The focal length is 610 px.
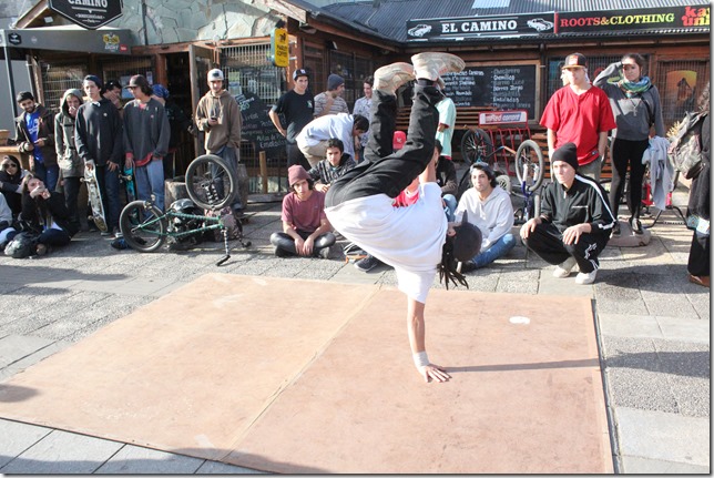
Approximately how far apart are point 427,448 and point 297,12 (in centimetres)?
694

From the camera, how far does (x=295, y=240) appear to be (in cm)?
630

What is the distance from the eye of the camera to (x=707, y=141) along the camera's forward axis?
4.86m

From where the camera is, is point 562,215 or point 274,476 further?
point 562,215

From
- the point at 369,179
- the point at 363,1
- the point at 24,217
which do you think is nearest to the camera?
the point at 369,179

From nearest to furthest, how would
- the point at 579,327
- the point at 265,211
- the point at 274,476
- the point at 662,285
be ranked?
1. the point at 274,476
2. the point at 579,327
3. the point at 662,285
4. the point at 265,211

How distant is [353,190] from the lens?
323cm

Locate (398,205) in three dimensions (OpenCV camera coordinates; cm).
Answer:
(24, -19, 343)

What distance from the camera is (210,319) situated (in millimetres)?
4617

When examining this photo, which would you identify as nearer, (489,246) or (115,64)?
(489,246)

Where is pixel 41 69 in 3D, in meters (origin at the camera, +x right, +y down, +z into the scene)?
(-5.47, -2.94, 10.51)

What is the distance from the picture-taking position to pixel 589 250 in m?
5.00

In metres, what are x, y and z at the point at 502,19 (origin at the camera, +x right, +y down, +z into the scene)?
(2.87, -4.32, 11.95)

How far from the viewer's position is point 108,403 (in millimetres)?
3383

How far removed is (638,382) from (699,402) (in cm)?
32

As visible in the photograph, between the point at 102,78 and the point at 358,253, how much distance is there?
657cm

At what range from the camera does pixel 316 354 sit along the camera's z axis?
3.90 metres

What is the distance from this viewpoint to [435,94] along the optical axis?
334cm

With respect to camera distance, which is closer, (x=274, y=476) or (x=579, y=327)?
(x=274, y=476)

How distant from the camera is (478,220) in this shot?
19.7 ft

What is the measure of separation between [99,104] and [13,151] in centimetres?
174

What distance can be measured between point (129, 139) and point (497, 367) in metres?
5.60

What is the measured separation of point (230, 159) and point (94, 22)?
3105mm
